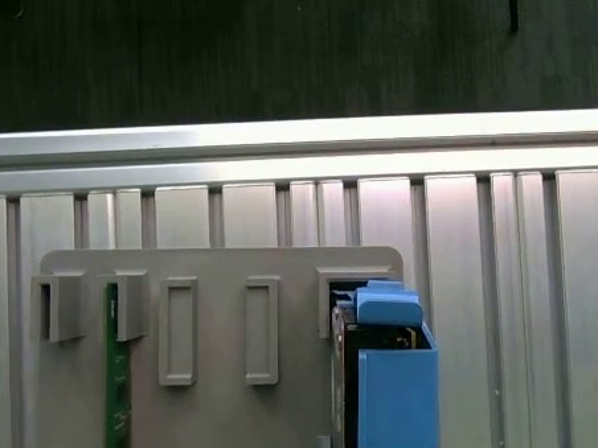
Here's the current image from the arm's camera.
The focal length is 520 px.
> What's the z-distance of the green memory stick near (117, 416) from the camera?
280 mm
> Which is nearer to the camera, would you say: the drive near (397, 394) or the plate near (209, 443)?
the drive
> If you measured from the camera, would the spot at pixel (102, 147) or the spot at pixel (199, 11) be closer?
the spot at pixel (102, 147)
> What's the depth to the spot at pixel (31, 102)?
1196 mm
